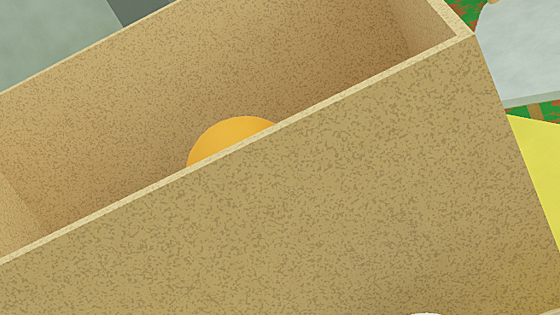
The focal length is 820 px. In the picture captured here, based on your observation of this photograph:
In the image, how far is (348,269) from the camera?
1.582 ft

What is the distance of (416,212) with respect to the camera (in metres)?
0.468

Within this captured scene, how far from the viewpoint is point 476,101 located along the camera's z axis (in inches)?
17.22

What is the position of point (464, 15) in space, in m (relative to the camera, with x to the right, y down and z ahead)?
(0.648, -0.498, 2.886)

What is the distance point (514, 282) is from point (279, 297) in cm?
14.3

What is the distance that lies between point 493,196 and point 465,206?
1.7cm

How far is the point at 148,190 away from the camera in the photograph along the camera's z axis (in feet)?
1.452

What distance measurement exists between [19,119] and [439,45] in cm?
43.7

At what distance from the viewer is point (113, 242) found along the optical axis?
17.85 inches

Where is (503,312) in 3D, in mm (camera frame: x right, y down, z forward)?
(138, 96, 513)

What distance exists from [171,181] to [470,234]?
0.581ft

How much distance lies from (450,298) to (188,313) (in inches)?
6.26

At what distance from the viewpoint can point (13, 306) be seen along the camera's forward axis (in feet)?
1.531

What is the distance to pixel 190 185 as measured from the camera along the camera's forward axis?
44.2 centimetres

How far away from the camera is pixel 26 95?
71.6cm

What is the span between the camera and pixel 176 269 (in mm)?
468

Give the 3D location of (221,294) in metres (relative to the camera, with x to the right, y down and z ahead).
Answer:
(-0.034, 0.080, 0.480)
